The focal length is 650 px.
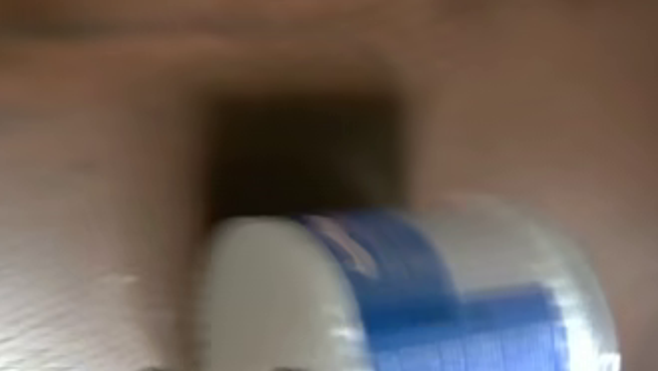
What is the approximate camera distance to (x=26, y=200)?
0.505ft

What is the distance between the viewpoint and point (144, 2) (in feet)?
0.535

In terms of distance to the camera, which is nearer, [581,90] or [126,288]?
[126,288]

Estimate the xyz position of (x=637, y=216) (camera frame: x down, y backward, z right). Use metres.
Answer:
(0.014, -0.323, 0.138)

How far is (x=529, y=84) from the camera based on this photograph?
0.260m

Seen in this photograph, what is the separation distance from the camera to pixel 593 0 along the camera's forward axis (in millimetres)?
273

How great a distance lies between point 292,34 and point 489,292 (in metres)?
0.090

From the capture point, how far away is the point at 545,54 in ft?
0.859

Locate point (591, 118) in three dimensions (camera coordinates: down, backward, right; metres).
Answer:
(-0.028, -0.288, 0.106)

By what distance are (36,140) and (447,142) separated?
0.143m

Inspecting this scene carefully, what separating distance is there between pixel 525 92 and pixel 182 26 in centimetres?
14.3

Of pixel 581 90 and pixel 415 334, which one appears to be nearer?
pixel 415 334

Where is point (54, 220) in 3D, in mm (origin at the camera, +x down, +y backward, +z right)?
(9, -160, -71)

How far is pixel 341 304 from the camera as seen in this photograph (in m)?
0.140

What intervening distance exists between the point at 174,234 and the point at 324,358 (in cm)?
6.3

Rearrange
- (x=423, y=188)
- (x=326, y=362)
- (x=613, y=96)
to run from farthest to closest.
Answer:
(x=613, y=96), (x=423, y=188), (x=326, y=362)

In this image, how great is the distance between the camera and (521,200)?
10.67 inches

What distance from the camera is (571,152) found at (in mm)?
284

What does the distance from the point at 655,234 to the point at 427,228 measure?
20.9 centimetres

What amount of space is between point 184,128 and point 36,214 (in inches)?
1.82

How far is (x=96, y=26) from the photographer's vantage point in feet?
0.514

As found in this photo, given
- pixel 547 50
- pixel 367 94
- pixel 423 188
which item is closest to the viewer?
pixel 367 94

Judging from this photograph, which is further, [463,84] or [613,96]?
[613,96]
